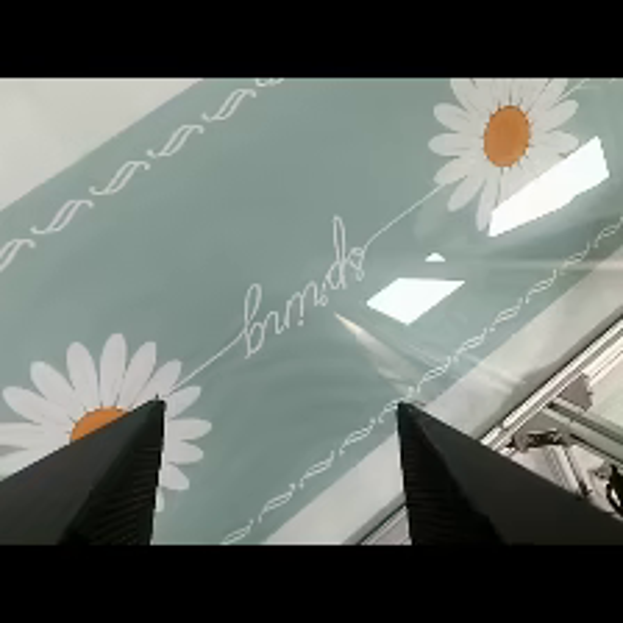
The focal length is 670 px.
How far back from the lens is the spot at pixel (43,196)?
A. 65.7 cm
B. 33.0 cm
B
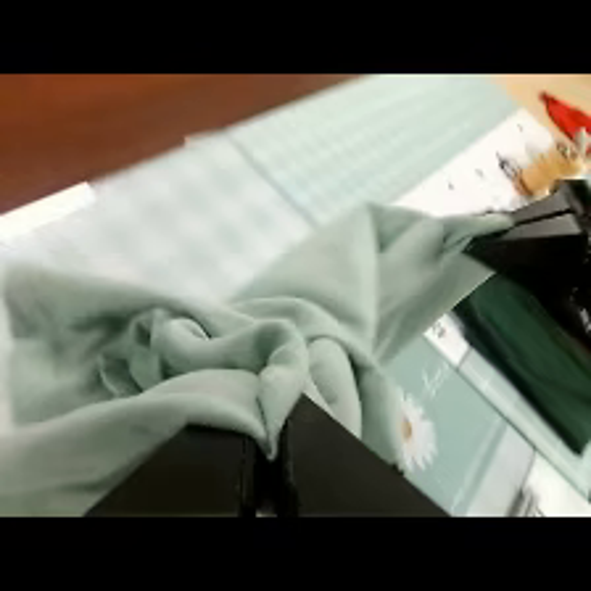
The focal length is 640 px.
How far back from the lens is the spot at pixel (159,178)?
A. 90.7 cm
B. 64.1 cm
A
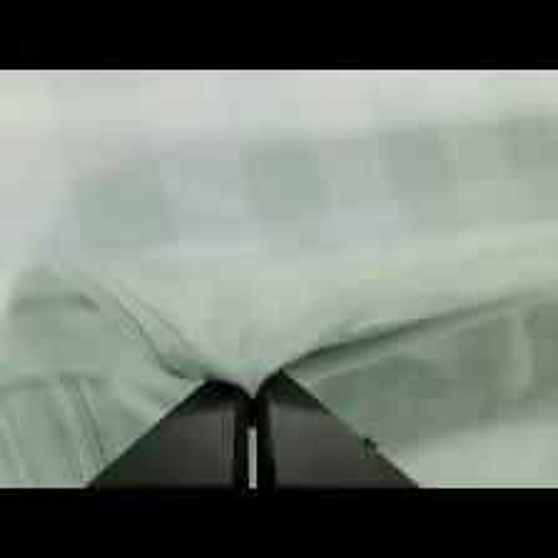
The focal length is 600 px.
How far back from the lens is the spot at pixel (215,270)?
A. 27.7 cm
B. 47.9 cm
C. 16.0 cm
A
